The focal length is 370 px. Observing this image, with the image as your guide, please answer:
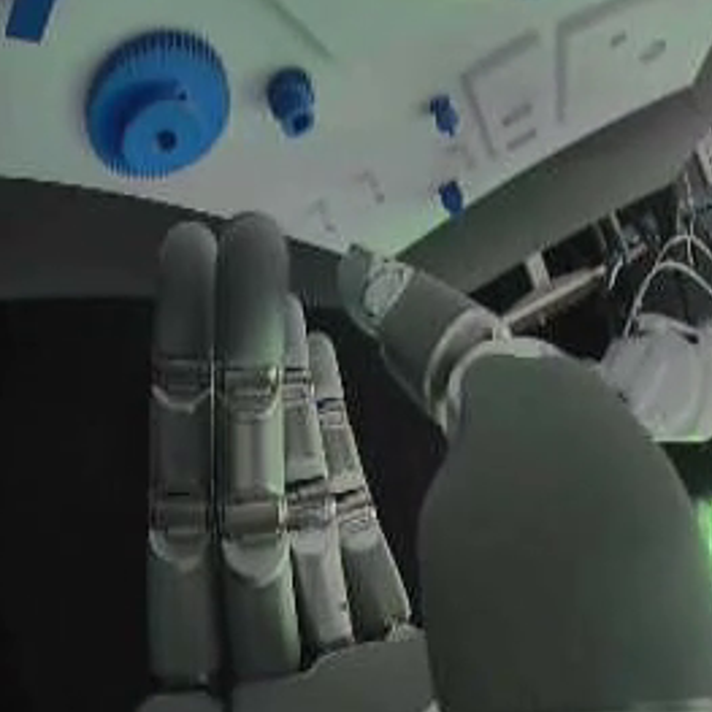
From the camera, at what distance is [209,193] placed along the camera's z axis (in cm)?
21.6

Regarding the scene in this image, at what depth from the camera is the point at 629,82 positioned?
8.96 inches

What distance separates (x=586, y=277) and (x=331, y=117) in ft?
5.202

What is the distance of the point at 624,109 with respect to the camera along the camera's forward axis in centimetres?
26.7

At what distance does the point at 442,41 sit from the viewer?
0.174 m

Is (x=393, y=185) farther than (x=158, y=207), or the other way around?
(x=393, y=185)

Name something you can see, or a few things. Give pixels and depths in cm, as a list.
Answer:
- gear [155,101]: 12.2 cm

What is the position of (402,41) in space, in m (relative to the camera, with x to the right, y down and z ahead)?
(0.019, -0.131, 0.167)

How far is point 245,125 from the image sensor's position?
0.600 ft

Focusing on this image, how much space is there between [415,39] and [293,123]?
0.073m

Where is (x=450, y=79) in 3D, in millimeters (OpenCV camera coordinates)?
(53, -141, 205)

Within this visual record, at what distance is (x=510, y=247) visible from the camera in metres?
0.583

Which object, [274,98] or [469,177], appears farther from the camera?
[469,177]

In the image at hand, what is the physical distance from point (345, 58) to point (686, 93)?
14.76 inches

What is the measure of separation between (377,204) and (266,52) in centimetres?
17.7

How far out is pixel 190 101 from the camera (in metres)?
0.134

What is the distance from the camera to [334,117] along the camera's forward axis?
0.205 metres

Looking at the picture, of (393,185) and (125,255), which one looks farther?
(393,185)
